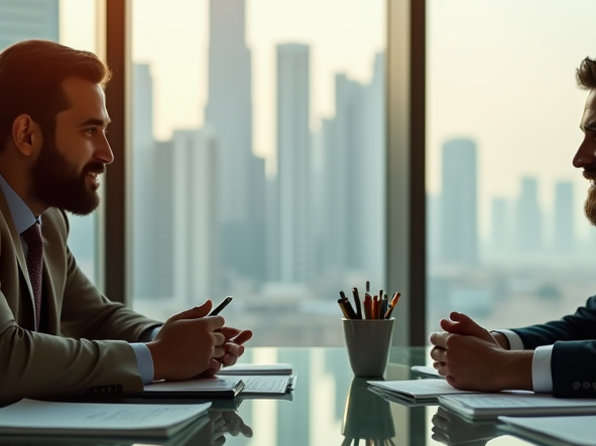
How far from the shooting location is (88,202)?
2.01 m

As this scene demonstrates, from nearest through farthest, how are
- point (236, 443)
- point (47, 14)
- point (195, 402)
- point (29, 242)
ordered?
point (236, 443) → point (195, 402) → point (29, 242) → point (47, 14)

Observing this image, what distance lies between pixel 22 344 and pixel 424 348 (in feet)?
3.80

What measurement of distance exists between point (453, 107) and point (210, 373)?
179 cm

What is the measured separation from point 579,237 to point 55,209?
6.38 ft

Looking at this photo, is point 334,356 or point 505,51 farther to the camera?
point 505,51

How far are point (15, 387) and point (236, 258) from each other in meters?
1.83

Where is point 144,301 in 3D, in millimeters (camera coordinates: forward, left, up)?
(3032, 520, -268)

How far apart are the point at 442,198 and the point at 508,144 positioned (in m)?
0.33

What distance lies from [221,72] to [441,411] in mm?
2025

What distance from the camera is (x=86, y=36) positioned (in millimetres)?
3016

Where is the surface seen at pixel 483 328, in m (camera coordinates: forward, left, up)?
(1.65, -0.35, -0.20)

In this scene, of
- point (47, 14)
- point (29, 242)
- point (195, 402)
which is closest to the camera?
point (195, 402)

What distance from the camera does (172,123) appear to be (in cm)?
309

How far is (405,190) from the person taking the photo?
3028 millimetres

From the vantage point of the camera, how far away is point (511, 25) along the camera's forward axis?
3148mm

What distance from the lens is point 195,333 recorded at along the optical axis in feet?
5.07

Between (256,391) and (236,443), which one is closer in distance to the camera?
(236,443)

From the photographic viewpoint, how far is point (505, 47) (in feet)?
10.3

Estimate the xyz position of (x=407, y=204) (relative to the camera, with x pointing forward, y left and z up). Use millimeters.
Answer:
(3015, -379, 62)

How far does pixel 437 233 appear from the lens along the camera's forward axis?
307 centimetres

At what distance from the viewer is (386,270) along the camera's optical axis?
10.3 ft
